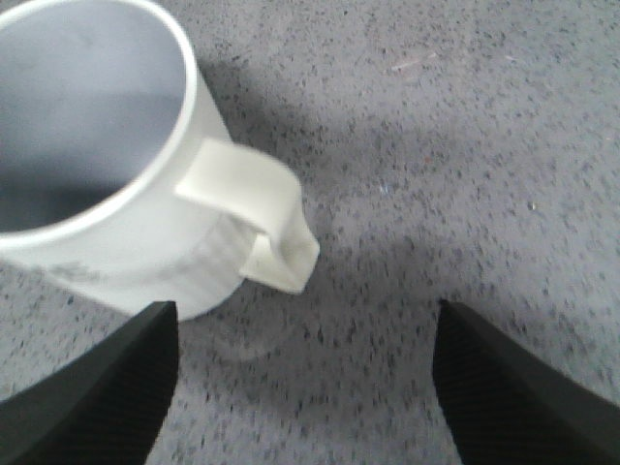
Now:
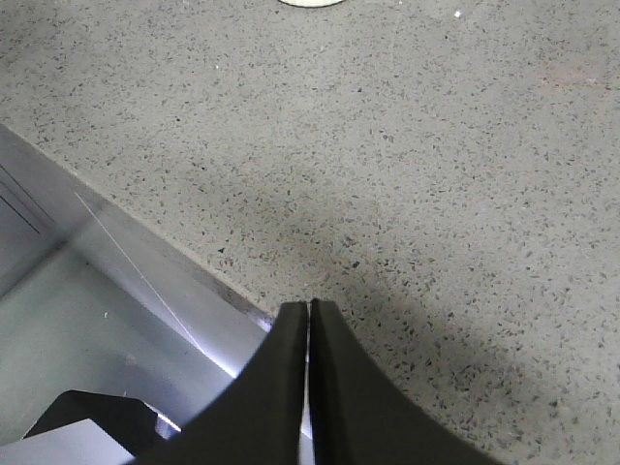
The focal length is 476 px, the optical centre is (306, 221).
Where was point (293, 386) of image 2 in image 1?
on the gripper
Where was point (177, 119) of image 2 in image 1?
out of view
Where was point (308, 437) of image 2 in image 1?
moved
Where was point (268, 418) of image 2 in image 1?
on the gripper
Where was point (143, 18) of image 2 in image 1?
out of view
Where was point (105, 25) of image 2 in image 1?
out of view
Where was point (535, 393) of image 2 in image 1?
out of view
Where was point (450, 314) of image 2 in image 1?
out of view
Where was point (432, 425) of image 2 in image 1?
on the gripper
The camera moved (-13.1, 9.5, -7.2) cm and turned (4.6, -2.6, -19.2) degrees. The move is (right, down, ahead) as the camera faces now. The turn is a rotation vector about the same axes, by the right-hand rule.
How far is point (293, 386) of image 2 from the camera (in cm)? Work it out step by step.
Same point in image 1: it moves with the camera, so can't triangulate
Depth by eye ≈ 7.8 cm
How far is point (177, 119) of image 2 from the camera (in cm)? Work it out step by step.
Same point in image 1: out of view, so can't triangulate
Depth by eye ≈ 27.3 cm
